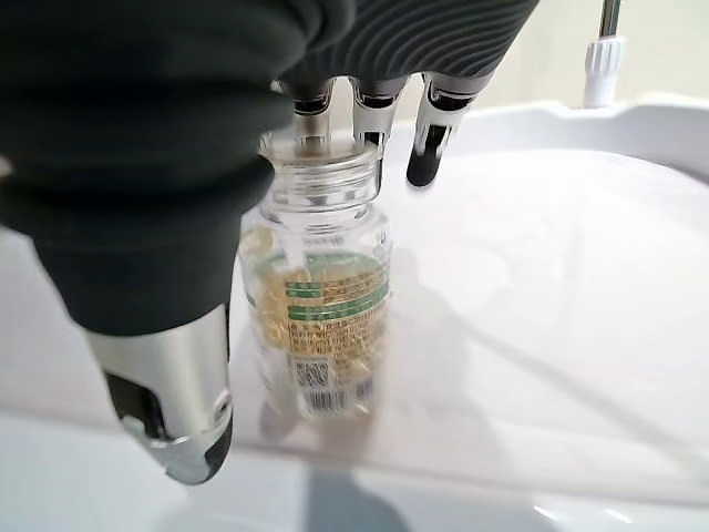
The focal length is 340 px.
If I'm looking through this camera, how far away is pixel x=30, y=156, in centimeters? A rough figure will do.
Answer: about 5 centimeters
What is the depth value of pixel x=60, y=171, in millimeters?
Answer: about 47 millimeters
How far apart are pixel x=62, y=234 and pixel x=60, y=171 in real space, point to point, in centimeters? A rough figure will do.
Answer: about 1 centimeter
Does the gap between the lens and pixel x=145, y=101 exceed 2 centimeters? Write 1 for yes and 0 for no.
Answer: 1
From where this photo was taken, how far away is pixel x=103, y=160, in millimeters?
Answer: about 46 millimeters
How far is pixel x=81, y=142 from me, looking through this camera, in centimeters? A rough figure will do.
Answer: about 4 centimeters
